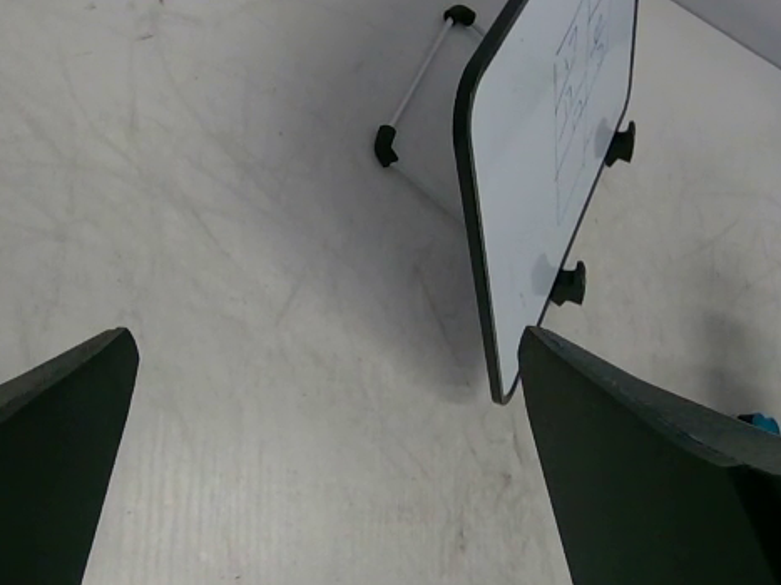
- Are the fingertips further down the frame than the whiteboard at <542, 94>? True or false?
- True.
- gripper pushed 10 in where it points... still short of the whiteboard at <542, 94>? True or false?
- False
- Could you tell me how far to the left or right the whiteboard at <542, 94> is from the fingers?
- Estimate: 0.099 m to the right.
